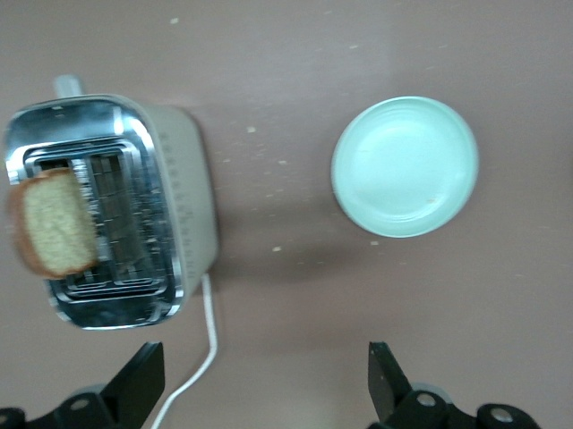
Q1. Depth reading at the toaster at (x=183, y=214) (inches)? Just the number.
A1. 15.1

Q2. Say which is nearer to the lens: the point at (x=67, y=193) or the point at (x=38, y=21).
A2. point at (x=67, y=193)

Q3. Tell me the distance from the camera to the point at (x=192, y=238). (Unit: inches) Just the number.
A3. 16.0

Q4. how far away is the point at (x=537, y=344) from the camera in this shot
(Unit: inches) Just the number.
A4. 22.6

Q5. The point at (x=466, y=160) nearer to the lens than the point at (x=508, y=366)?
A5. Yes.

